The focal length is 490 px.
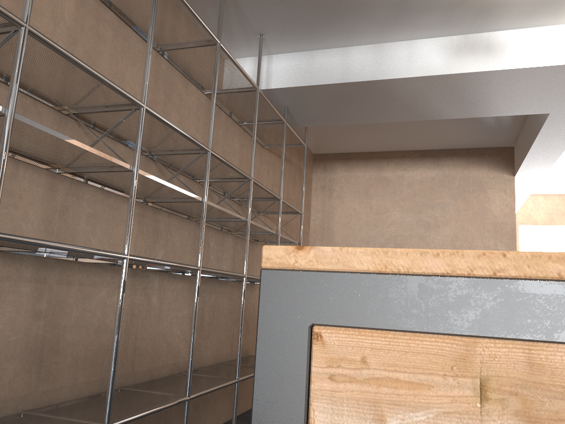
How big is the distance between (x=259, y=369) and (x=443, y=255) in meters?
0.21

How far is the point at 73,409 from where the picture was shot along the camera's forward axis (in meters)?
1.83

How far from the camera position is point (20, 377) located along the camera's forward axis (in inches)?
69.3

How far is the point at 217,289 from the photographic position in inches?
130

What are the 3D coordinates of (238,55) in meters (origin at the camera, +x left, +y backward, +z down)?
(0.30, -3.34, -1.06)

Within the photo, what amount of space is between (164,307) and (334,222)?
315cm

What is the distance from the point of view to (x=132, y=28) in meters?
2.39

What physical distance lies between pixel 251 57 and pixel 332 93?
0.61 meters

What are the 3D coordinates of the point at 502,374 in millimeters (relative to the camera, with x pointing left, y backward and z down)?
(-189, -420, 140)

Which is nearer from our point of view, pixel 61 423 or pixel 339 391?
pixel 339 391

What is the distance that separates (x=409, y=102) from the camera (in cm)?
335

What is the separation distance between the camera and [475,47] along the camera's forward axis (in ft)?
9.49

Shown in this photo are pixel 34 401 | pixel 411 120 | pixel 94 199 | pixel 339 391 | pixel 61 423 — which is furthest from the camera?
pixel 411 120

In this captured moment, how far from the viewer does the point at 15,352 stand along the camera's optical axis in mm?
1740

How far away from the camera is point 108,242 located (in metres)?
2.23

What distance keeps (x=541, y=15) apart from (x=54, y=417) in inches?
119

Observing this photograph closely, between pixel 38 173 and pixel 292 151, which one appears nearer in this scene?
pixel 38 173

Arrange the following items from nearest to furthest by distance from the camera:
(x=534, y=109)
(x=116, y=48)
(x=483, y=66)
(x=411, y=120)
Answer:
(x=116, y=48), (x=483, y=66), (x=534, y=109), (x=411, y=120)

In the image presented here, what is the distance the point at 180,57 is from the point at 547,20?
2.06 meters

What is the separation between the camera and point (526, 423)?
0.41 meters

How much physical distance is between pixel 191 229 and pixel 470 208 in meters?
3.32

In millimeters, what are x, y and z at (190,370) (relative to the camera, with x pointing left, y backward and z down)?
(411, -2190, 715)

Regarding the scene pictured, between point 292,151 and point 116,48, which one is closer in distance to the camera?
point 116,48
